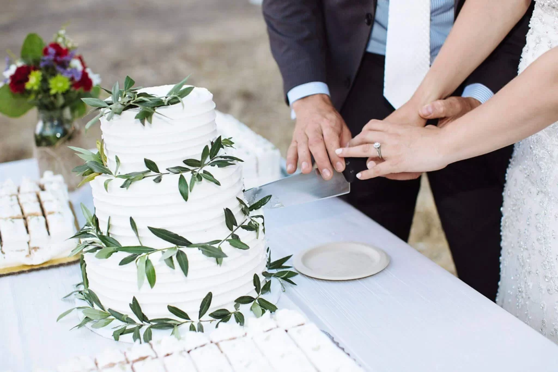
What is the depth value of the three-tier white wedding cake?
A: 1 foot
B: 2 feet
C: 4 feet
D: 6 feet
C
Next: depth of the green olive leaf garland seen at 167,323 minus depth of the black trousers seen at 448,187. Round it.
-2 feet
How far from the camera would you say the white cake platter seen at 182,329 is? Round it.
4 feet
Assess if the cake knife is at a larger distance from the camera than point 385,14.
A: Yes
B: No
B
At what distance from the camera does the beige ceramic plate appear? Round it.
4 feet
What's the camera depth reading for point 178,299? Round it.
4 feet
